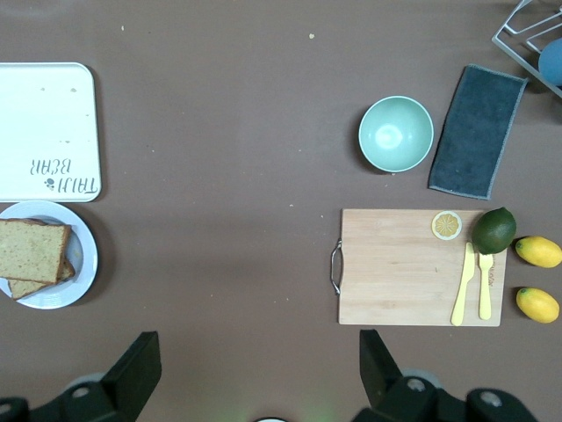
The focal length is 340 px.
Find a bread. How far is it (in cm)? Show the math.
Location: (32, 246)
Opposite edges: (28, 280), (35, 221)
Size in the image = √((35 - 28)² + (280 - 221)²) = 59 px
Actual size ≈ 11.0 cm
Distance from the camera = focal length · actual size / size in the image = 340 · 11.0 / 59 = 63.4 cm
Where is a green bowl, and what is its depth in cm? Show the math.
Location: (397, 125)
Opposite edges: (396, 96), (396, 171)
Size in the image = 171 - 96 = 75 px
Actual size ≈ 13.5 cm
Distance from the camera = focal length · actual size / size in the image = 340 · 13.5 / 75 = 61.2 cm
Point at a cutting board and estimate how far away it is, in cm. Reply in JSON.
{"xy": [400, 272], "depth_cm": 67.4}
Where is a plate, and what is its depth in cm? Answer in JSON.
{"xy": [65, 294], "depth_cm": 67.7}
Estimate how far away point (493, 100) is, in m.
0.637
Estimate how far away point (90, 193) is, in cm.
67.5
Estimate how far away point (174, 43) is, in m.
0.641
